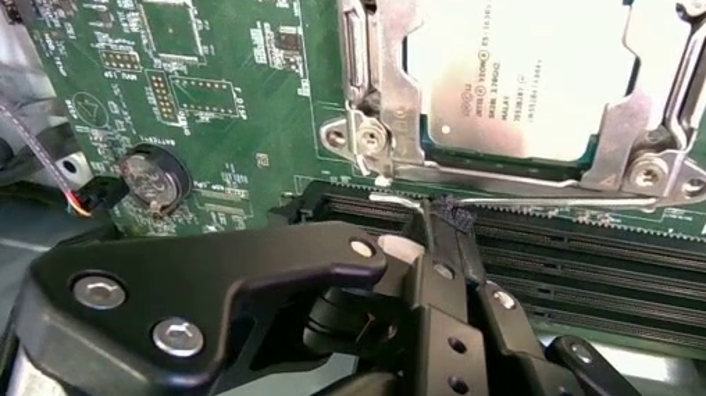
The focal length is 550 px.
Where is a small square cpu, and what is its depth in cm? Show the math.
Location: (528, 68)
Edge pixels: (424, 51), (620, 66)
Size in the image = √((620 - 424)² + (66 - 51)²) = 197 px
True size ≈ 4.2 cm
Depth = focal length × true size / size in the image = 550 × 4.2 / 197 = 11.7 cm
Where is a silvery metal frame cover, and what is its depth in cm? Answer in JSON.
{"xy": [380, 74], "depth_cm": 13.2}
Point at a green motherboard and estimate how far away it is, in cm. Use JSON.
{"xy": [217, 60], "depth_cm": 15.0}
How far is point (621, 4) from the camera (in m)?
0.108
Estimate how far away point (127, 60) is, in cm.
15.8
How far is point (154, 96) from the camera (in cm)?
16.4
